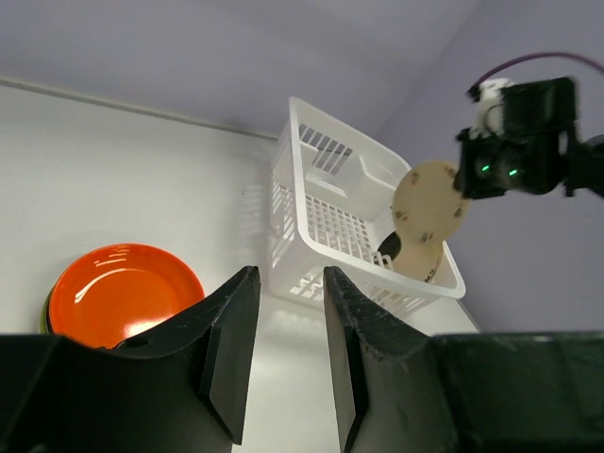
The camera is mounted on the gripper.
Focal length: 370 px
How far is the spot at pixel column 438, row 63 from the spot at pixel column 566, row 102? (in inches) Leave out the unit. 25
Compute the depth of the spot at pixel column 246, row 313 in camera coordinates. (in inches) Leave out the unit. 5
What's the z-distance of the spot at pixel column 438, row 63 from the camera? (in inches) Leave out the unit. 37
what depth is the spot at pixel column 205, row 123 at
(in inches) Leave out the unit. 32
